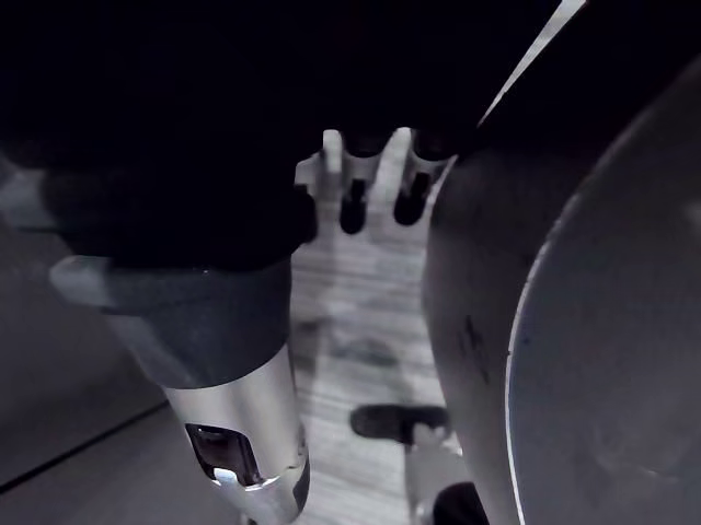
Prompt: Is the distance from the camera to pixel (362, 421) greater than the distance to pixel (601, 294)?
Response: Yes

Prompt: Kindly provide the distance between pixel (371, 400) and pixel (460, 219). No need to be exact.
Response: 0.57 m

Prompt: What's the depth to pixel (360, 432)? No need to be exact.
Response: 0.60 m

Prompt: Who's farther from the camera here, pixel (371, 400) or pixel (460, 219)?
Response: Pixel (371, 400)

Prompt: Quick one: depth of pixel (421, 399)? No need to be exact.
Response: 0.57 m

